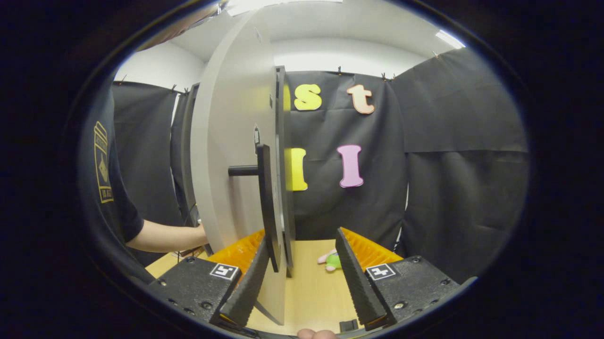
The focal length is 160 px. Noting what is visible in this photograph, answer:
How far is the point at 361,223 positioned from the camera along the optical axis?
0.91m

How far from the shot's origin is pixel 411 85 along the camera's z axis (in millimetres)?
628

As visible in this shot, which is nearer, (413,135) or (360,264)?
(360,264)

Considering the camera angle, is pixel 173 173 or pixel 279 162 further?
pixel 173 173

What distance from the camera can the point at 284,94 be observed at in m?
0.44

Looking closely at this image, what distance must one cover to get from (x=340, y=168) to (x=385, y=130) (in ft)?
1.45

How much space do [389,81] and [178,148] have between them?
164.3 centimetres

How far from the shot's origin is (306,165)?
0.93 meters

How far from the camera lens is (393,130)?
86.3 centimetres

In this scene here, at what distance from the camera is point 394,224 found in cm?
89.2

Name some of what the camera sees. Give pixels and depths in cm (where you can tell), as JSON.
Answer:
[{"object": "open cabinet door", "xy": [236, 155]}, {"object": "counter", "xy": [314, 287], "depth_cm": 44.0}]

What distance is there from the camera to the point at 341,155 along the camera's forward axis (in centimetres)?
90.8

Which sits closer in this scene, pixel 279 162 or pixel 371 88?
pixel 279 162

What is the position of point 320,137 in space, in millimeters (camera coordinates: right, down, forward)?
(111, -259, 923)

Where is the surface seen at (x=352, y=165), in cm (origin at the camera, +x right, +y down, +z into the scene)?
(31.2, -5.6, 90.3)

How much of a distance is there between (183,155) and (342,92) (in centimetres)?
103.5

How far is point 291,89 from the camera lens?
3.049 feet

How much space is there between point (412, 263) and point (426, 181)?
90.9 cm
